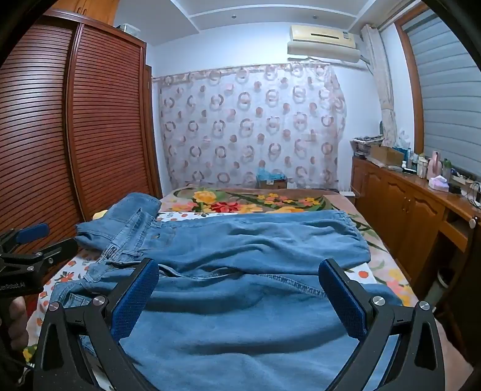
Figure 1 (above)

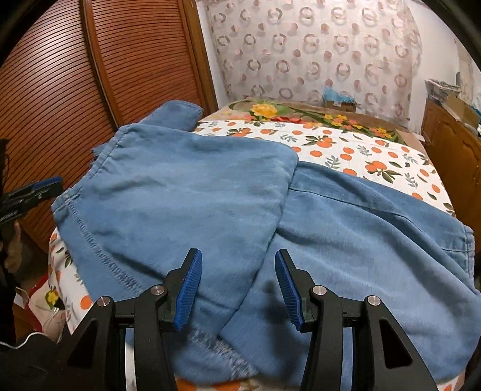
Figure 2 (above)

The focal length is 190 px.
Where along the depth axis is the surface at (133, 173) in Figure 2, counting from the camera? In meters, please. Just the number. 0.22
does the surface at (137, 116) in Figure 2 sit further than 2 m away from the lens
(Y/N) N
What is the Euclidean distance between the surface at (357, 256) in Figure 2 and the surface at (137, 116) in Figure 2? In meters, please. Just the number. 1.02
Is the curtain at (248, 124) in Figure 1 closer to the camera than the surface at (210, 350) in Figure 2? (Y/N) N
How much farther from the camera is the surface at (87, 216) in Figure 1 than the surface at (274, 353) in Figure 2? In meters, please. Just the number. 0.77
